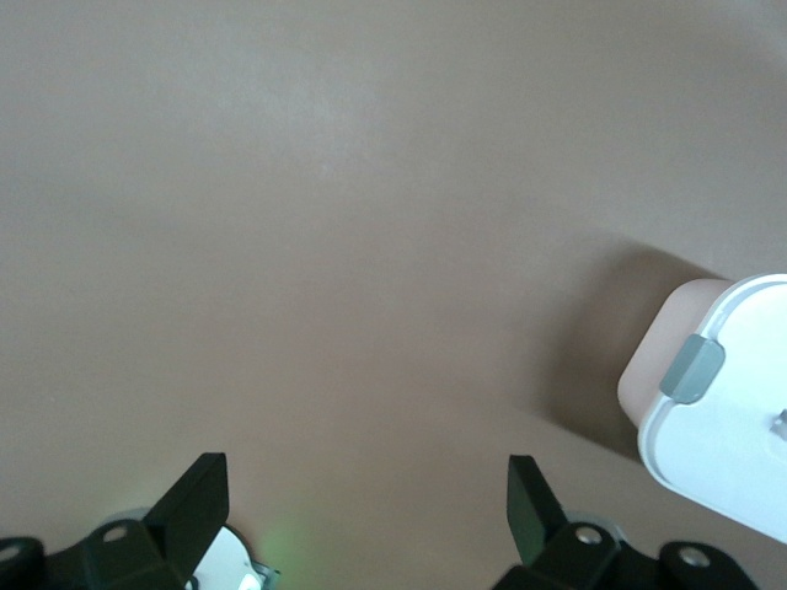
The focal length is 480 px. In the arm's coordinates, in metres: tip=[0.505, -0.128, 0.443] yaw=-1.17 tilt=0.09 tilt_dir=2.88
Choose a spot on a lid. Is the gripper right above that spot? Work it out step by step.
Lid: pixel (715, 429)
Spot straight below the gripper: (409, 292)
Gap right in the image ≈ 0.300 m
Gap up in the image ≈ -0.117 m
Image right, in the arm's axes = (cos(yaw), sin(yaw)) = (cos(-1.17), sin(-1.17)) = (0.390, -0.921)
Image up, in the arm's axes = (-sin(yaw), cos(yaw)) = (0.921, 0.390)
Move = gap right * image right + gap up * image up = 0.300 * (0.390, -0.921) + (-0.117) * (0.921, 0.390) = (0.009, -0.322) m
Target = tip + move = (0.505, -0.128) + (0.009, -0.322) = (0.514, -0.450) m
Distance to move = sqrt(0.009^2 + (-0.322)^2) = 0.322 m
Lined up (within 0.02 m)? 0.322 >= 0.02, so no
